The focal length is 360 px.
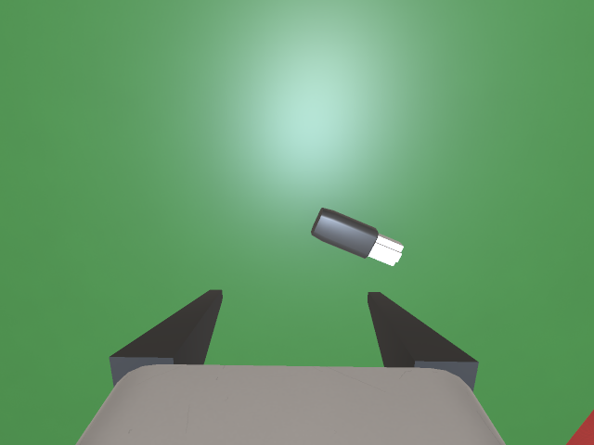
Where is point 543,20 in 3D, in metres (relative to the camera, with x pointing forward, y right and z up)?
(0.160, 0.109, 0.090)

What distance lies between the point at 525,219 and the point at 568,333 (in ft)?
0.249

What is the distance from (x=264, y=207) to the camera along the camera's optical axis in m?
0.183

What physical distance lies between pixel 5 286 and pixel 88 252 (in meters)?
0.052

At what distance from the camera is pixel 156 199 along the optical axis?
0.182 m

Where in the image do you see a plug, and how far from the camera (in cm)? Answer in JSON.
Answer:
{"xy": [355, 236], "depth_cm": 17.5}

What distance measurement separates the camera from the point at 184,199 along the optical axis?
18.2 centimetres

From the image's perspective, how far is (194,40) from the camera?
0.162m

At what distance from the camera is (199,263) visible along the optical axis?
0.192 metres

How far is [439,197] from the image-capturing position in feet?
0.596

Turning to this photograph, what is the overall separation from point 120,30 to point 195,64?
3.5 centimetres

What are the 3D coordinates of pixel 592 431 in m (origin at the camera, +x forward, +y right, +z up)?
(0.391, 0.321, -0.227)

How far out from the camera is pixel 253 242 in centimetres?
18.8

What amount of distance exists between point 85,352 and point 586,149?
286 millimetres

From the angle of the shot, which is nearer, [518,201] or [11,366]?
[518,201]

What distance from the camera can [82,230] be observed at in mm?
186

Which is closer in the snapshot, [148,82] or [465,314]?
[148,82]
